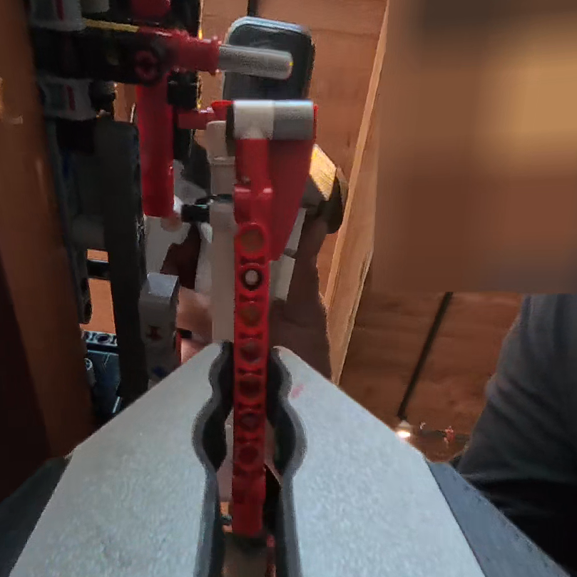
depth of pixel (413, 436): 4.05 meters
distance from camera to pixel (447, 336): 3.66 meters
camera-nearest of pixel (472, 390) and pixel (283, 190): Pixel (283, 190)
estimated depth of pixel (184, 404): 0.10 meters
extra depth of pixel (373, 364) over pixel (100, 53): 3.72 meters
